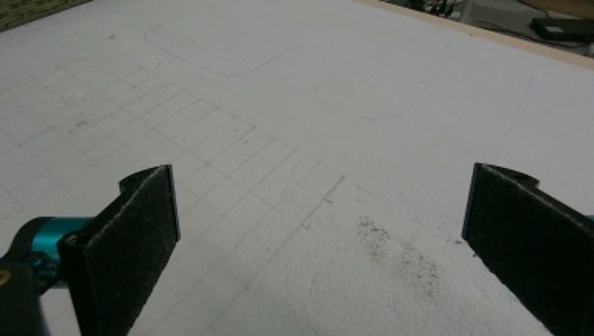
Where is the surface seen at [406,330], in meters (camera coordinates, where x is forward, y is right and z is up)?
(0.159, 0.050, -0.075)

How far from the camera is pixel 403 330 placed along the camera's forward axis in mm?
159

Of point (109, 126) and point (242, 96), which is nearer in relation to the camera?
point (109, 126)

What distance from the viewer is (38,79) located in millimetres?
291

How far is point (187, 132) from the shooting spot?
248 mm

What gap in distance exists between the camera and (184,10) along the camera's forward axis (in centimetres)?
39.9

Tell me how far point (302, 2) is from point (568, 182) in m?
0.335

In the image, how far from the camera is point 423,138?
25.2 cm

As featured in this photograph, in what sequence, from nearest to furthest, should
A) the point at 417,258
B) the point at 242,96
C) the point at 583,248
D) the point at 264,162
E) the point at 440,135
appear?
the point at 583,248, the point at 417,258, the point at 264,162, the point at 440,135, the point at 242,96

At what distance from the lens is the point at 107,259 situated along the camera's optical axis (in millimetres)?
65

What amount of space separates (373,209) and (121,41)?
0.306 metres

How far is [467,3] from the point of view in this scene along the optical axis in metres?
1.610

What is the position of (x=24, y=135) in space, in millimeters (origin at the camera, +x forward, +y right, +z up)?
(240, -199, 24)

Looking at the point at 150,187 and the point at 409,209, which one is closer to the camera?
the point at 150,187

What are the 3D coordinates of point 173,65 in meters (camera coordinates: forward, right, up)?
(0.312, -0.114, 0.095)

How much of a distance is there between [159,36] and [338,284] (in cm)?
31.1

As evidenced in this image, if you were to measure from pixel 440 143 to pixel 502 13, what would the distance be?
7.385ft

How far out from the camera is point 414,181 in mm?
223

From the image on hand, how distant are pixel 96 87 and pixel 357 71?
0.751 feet

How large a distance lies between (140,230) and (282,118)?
19.4 cm

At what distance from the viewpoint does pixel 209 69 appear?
1.009 ft

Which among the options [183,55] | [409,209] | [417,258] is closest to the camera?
[417,258]

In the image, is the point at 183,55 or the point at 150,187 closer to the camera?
the point at 150,187
